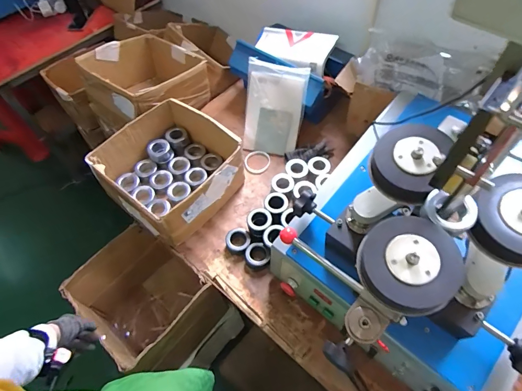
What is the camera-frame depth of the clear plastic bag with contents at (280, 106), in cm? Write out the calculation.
Edge pixels: (280, 65), (266, 152)
True size across the line of sight: about 28.6 cm
Apparent size = sqrt((280 - 266)^2 + (152 - 65)^2) = 88 px
Focal length: about 340 px
Depth = focal length * true size / apparent size = 340 * 28.6 / 88 = 110.5 cm
